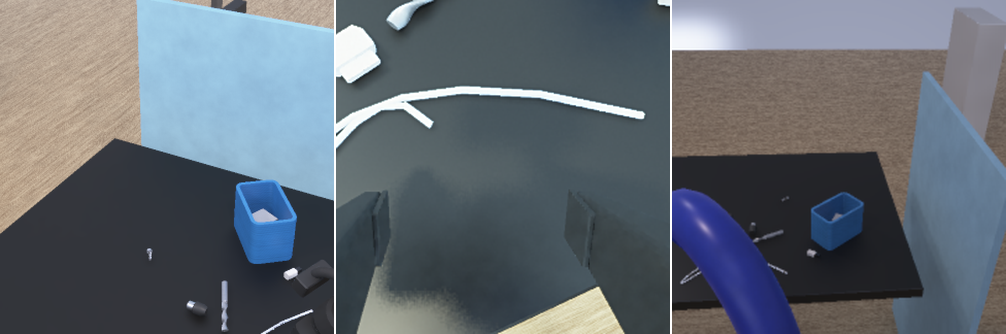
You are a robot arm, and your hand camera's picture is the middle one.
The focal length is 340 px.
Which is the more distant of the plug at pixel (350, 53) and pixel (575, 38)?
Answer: pixel (575, 38)
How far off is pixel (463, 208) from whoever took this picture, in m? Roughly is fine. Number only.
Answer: 0.17
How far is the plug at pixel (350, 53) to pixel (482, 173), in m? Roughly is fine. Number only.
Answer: 0.10
